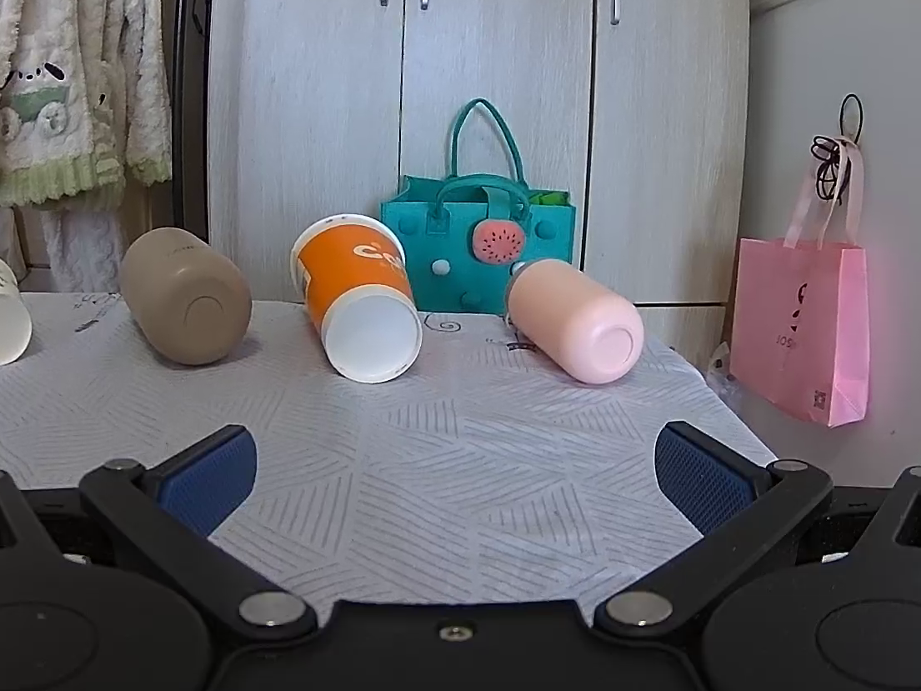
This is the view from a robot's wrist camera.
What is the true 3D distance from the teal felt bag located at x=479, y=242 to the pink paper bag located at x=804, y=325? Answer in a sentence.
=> The straight-line distance between the teal felt bag located at x=479, y=242 and the pink paper bag located at x=804, y=325 is 52.1 cm.
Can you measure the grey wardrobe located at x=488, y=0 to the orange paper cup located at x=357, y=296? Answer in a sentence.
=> The distance of the grey wardrobe from the orange paper cup is about 86.6 cm.
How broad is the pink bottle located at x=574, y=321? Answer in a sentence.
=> For the pink bottle located at x=574, y=321, the width is 5.7 cm.
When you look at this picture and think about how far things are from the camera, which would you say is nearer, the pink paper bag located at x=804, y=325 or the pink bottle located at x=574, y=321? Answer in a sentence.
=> From the camera's viewpoint, the closer of the pink paper bag located at x=804, y=325 and the pink bottle located at x=574, y=321 is the pink bottle.
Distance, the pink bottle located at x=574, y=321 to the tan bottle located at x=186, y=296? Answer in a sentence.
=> As the crow flies, the pink bottle located at x=574, y=321 to the tan bottle located at x=186, y=296 is 23.9 cm.
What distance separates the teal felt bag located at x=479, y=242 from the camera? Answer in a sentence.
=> Measured from the camera, the teal felt bag located at x=479, y=242 is 91.9 cm away.
